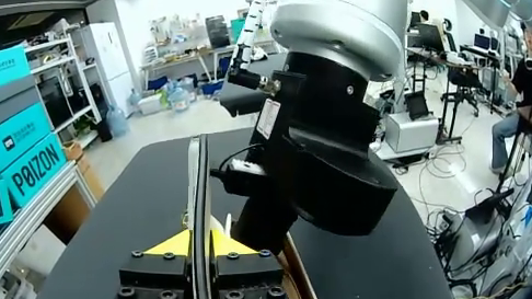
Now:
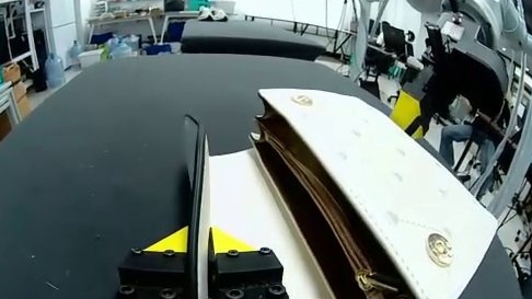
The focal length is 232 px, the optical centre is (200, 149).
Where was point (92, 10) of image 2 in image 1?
[143, 57]
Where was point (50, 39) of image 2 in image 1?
[108, 92]
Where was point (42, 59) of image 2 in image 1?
[103, 111]
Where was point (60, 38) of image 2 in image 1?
[117, 89]
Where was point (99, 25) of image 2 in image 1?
[152, 71]
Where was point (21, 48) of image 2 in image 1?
[81, 103]
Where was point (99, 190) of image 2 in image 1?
hidden
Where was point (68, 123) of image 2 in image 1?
[121, 226]
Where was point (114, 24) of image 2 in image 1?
[167, 68]
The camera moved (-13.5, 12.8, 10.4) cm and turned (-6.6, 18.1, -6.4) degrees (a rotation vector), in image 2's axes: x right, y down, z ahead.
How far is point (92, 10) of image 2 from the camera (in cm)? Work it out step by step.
Same point in image 1: (143, 57)
Lens distortion: too large to triangulate
Estimated depth ≈ 379.4 cm
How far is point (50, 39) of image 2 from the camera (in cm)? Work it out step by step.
Same point in image 1: (108, 92)
Lens distortion: too large to triangulate
Estimated depth ≈ 290.5 cm
